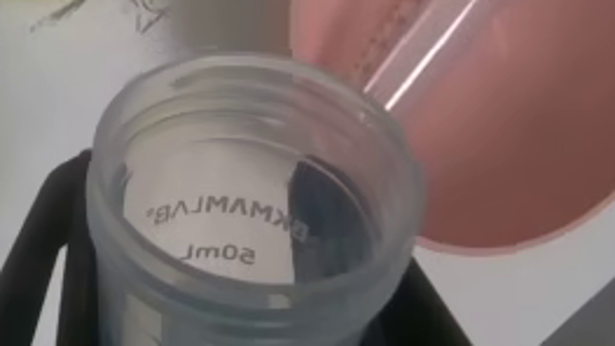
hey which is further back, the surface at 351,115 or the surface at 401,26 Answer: surface at 401,26
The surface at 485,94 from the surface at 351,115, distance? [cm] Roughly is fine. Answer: 23
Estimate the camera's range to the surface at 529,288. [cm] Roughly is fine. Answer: 38
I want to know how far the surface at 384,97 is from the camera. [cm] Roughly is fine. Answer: 30
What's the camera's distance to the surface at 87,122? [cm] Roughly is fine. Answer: 27
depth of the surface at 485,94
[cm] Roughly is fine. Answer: 33
